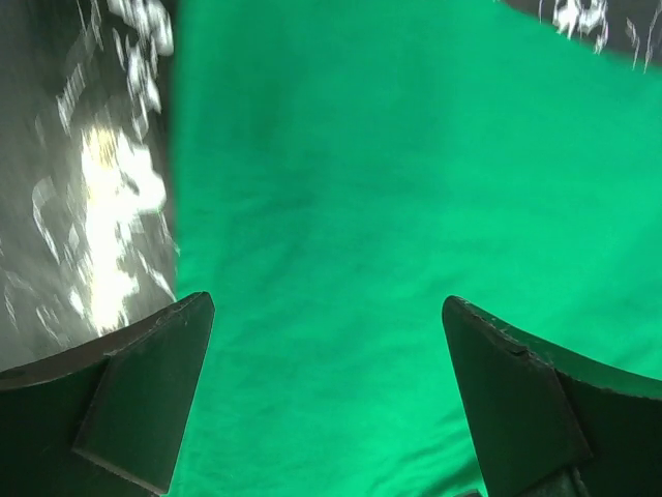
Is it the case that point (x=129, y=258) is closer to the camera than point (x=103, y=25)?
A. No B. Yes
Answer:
A
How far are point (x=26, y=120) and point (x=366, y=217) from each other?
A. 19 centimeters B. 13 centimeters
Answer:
A
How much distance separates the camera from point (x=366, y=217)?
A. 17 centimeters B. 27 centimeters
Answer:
B
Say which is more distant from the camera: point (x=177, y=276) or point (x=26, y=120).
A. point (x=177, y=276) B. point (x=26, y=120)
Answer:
A
